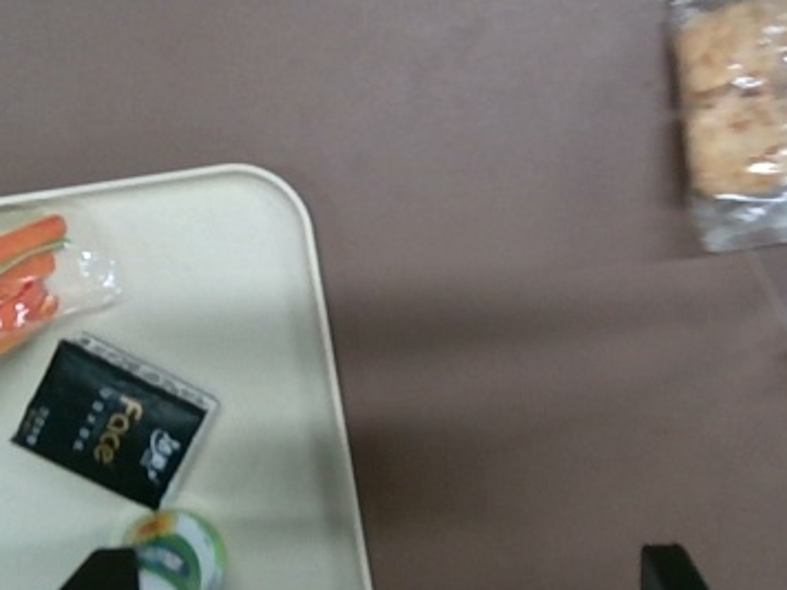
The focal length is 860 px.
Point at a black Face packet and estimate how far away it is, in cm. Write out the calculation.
Pixel: (111, 416)
Edges: (40, 382), (186, 456)
Apparent size = sqrt((186 - 40)^2 + (456 - 382)^2) = 164 px
Physical size ≈ 7.2 cm
Distance from the camera = focal length * physical size / apparent size = 860 * 7.2 / 164 = 37.8 cm
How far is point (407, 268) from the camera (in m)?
0.40
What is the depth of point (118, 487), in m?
0.38
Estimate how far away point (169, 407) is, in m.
0.38
